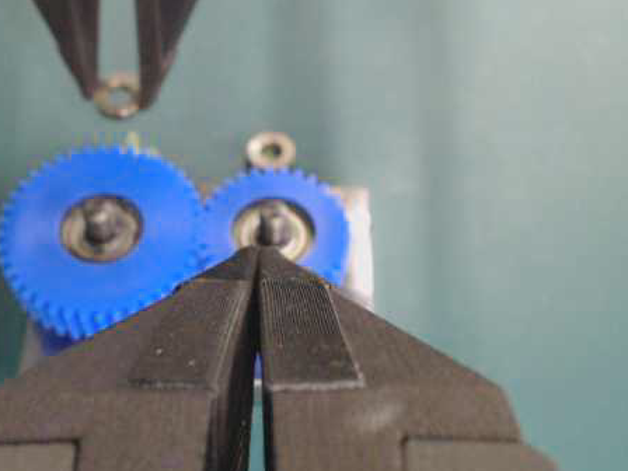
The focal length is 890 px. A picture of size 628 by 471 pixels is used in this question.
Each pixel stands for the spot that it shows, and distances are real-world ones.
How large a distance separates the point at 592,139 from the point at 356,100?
0.123 m

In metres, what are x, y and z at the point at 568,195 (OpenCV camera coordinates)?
(0.126, -0.020, 0.446)

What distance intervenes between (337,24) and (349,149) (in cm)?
8.7

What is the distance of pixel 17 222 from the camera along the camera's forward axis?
355 millimetres

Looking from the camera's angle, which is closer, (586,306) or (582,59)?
(586,306)

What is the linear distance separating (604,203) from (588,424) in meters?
0.116

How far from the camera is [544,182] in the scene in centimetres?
44.9

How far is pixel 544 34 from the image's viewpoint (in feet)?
1.646

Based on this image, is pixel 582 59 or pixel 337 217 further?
pixel 582 59

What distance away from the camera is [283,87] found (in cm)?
47.5

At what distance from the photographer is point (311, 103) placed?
0.471 m

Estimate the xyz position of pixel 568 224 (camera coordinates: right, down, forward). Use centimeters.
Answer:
(12.3, -0.5, 43.7)

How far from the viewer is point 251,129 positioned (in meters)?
0.460

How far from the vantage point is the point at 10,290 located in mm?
407

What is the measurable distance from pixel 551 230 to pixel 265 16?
0.198 metres

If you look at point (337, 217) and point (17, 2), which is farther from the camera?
point (17, 2)

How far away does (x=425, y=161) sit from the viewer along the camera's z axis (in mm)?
453

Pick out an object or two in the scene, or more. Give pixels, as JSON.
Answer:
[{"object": "held washer", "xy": [117, 91]}]
